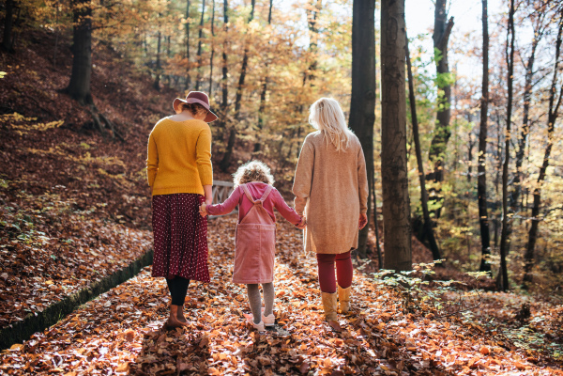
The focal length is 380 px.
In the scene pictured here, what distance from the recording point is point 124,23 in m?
12.4

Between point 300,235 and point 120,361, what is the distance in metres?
8.50

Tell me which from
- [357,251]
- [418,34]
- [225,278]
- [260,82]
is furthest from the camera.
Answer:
[260,82]

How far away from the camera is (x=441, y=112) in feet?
44.3

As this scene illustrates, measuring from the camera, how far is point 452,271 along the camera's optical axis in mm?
11414

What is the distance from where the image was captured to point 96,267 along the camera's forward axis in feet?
17.4

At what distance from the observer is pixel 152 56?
78.4ft

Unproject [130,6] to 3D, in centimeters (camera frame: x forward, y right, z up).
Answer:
(1245, -499, 602)

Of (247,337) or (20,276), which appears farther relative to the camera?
(20,276)

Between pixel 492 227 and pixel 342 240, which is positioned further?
pixel 492 227

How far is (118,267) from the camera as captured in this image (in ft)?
18.6

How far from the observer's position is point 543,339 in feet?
15.5

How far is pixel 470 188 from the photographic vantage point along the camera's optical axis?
1666 cm

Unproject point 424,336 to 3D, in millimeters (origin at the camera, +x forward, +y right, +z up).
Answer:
(3494, 1331, -1375)

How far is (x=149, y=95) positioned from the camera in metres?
21.9

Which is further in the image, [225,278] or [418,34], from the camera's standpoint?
[418,34]

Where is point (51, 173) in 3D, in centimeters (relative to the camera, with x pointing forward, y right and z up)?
(814, -499, 32)

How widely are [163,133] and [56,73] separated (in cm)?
1376

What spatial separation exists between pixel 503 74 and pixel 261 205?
16.2 meters

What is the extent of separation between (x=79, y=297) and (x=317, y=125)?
338 cm

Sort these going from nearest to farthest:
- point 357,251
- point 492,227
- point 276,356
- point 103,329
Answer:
point 276,356
point 103,329
point 357,251
point 492,227

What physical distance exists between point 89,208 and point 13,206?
1686mm

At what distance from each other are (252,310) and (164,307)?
4.59 feet
